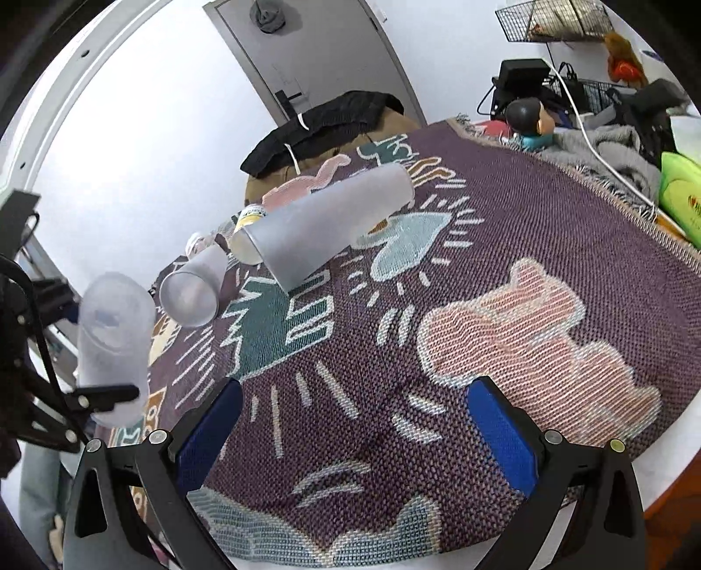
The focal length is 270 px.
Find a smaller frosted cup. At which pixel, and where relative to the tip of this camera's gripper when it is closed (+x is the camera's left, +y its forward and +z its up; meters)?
(192, 289), offset (0.212, 0.177, 0.053)

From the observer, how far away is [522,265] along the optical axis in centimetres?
16.8

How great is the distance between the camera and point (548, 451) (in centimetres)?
5.5

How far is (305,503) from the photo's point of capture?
0.126 meters

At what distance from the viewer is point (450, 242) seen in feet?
0.732

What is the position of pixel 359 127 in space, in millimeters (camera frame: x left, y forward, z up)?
(-10, 583, 442)

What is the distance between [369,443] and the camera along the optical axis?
139mm

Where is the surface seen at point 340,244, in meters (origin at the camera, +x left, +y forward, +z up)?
(0.015, 0.272, 0.059)

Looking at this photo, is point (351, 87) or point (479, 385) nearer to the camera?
point (479, 385)

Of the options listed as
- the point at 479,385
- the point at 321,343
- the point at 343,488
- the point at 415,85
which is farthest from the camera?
the point at 415,85

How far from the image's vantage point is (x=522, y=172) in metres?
0.249

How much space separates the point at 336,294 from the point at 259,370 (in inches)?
3.85

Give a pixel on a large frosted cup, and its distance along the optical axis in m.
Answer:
(324, 228), 0.255 m

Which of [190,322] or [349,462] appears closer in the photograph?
[349,462]

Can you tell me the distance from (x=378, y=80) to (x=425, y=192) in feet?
5.222

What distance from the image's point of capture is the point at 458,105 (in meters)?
0.999

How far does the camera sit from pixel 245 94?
120.8cm

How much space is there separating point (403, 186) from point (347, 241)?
9.3 cm

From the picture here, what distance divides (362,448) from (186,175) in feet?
6.588
